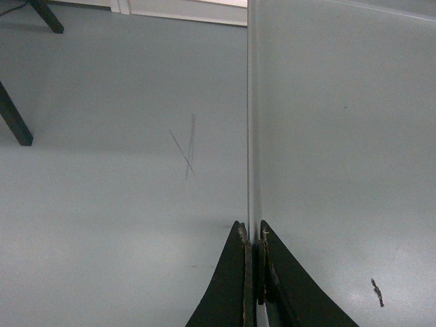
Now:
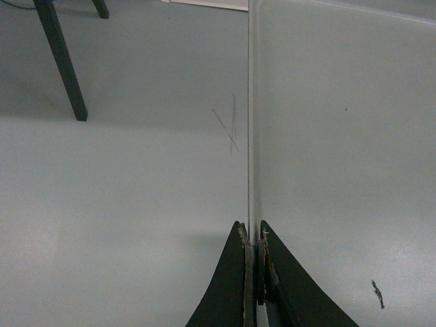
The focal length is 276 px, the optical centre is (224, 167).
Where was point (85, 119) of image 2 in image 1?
[30, 144]
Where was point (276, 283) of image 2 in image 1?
on the gripper
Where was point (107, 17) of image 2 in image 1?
[60, 32]
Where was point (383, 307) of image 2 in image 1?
moved
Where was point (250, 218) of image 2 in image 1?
on the gripper
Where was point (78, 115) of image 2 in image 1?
[20, 140]
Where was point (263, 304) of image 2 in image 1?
on the gripper
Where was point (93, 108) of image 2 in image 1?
[39, 133]
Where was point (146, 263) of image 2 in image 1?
[86, 305]
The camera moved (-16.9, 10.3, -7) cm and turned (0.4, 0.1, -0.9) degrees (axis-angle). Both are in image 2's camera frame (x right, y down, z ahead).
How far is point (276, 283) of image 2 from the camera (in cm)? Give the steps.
Same point in image 1: it moves with the camera, so can't triangulate
Depth by eye ~ 7.4 cm
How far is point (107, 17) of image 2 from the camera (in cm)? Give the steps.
Same point in image 1: (60, 32)
Lens distortion: small
Corrected for the turn = (60, 32) rotated by (-0.4, -0.1, 0.9) degrees = (62, 32)
Parallax in x = 62 - 107 = -45 px
Pixels from centre = 62 - 224 = -162 px
Depth = (focal length * move right - pixels from centre * move ahead) / parallax = (276 * (-16.9) - (-162) * (-7)) / (-45) = (-4664.4 - 1134) / (-45) = -5798.4 / (-45) = 128.9 cm
